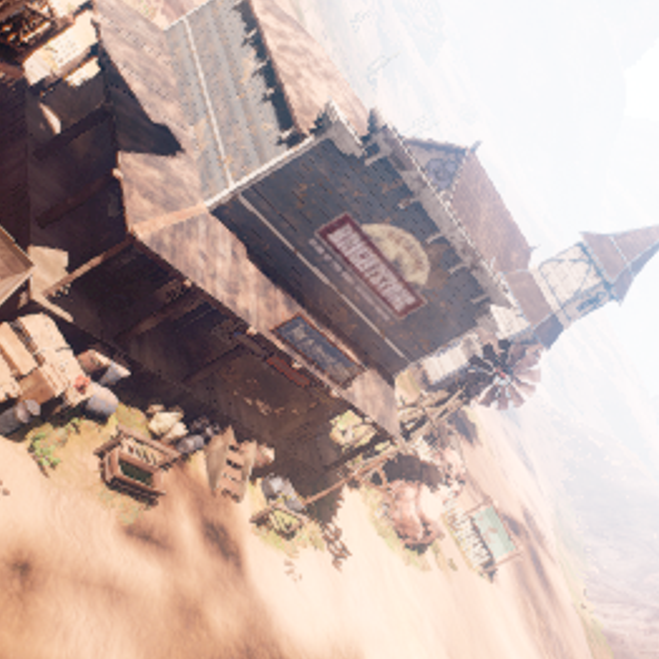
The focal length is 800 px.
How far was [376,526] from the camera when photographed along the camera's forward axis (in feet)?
101

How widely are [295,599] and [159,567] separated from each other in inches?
224

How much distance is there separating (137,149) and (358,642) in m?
15.6

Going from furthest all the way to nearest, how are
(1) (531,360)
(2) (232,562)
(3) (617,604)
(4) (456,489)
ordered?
(3) (617,604) → (4) (456,489) → (1) (531,360) → (2) (232,562)

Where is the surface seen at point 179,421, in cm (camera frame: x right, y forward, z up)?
(-383, 2232, -236)

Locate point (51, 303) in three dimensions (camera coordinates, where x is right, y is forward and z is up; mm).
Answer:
(-5780, 18058, 636)

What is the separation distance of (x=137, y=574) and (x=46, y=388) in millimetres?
4326

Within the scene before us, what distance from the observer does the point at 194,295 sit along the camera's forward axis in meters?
18.9

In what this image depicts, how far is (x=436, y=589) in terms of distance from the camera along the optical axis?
33.3 meters

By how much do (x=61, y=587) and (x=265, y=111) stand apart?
11363 mm

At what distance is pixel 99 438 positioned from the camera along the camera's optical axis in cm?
1889

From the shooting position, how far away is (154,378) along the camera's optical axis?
2069cm

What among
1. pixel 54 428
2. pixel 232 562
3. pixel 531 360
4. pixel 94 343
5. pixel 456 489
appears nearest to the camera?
pixel 54 428

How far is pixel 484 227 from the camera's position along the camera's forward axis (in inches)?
1970

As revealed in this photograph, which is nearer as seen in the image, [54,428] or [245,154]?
[54,428]

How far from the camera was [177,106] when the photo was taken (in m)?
21.7

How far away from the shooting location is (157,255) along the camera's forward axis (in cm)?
1703

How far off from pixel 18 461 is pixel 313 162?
29.0 feet

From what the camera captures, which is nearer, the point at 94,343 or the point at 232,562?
the point at 94,343

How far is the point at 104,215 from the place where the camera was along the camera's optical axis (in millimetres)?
21243

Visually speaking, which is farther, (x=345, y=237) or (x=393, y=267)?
(x=393, y=267)

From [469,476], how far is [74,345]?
3492 centimetres

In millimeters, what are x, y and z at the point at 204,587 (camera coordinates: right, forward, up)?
(-2712, 19431, -5843)
